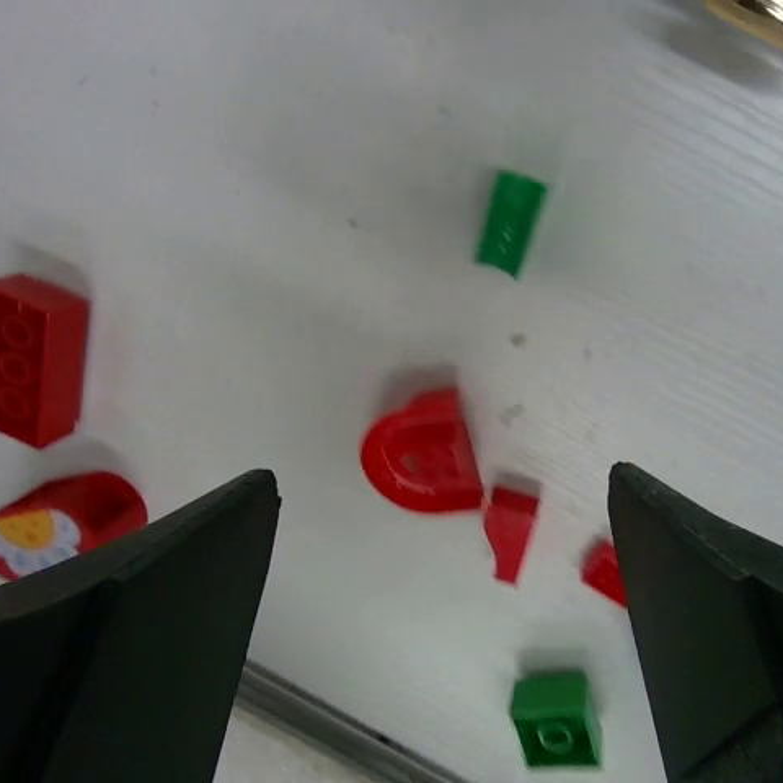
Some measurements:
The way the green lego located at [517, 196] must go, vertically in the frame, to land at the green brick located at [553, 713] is down.
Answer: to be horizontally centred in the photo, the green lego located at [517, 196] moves left.
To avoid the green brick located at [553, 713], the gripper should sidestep left.
